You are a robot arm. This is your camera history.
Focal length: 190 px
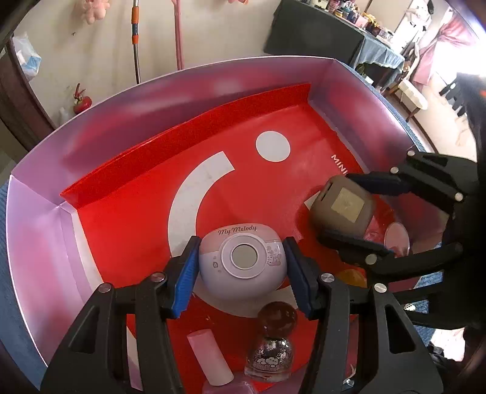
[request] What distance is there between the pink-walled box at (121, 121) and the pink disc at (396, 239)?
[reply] 22.0 centimeters.
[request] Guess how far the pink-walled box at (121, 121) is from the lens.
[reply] 9.8 centimeters.
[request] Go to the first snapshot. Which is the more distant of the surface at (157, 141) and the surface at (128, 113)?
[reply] The surface at (157, 141).
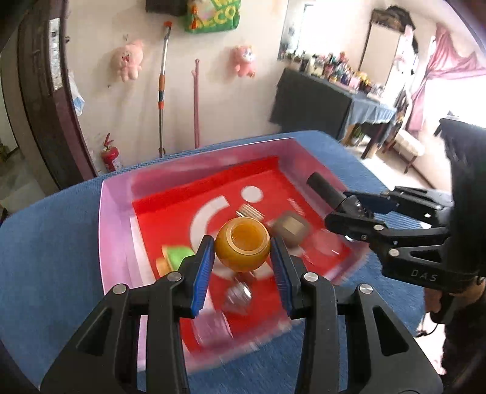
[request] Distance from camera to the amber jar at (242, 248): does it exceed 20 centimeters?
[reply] No.
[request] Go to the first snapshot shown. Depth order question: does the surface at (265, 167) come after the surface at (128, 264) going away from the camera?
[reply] Yes.
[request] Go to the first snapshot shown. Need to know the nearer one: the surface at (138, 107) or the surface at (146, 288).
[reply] The surface at (146, 288).
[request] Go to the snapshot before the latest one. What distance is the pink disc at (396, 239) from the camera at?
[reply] 10.9 centimeters.
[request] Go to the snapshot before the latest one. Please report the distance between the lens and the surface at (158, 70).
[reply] 90.1 centimeters.
